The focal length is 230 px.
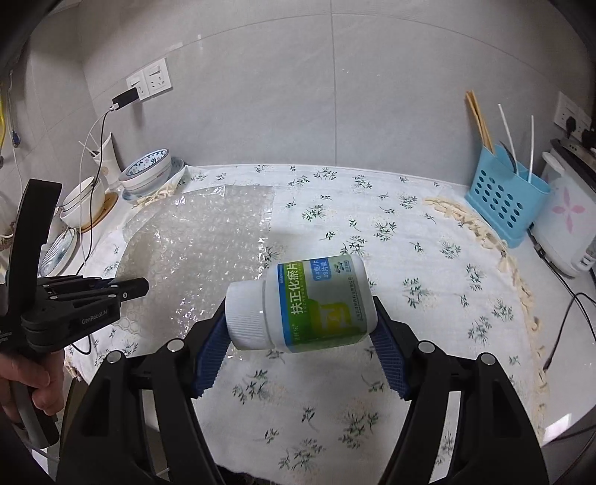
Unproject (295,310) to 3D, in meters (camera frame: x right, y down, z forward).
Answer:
(-0.003, 0.028, 0.092)

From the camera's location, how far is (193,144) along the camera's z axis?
0.51 m

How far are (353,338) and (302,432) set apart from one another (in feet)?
0.56

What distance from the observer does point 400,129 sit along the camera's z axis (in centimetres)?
38.7

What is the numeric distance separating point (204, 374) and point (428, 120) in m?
0.49

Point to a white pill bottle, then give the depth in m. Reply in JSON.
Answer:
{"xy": [308, 306], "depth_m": 0.092}

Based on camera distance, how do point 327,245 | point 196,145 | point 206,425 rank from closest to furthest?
point 206,425 < point 327,245 < point 196,145

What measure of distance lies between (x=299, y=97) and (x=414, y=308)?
1.368 feet

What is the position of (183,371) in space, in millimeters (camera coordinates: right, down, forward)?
(-41, 44, 62)

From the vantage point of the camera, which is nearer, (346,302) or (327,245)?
(346,302)

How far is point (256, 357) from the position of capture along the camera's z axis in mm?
231

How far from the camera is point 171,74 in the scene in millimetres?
366

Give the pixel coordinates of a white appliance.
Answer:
(570, 223)

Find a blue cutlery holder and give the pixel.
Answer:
(507, 201)

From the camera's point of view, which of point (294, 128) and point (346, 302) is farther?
point (294, 128)

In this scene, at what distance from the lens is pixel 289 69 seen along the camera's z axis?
34.6cm

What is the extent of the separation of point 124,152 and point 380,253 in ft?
2.72

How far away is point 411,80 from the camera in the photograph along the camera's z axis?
307mm

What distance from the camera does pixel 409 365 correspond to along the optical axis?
6.5 cm

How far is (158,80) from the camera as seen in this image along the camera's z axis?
371 millimetres
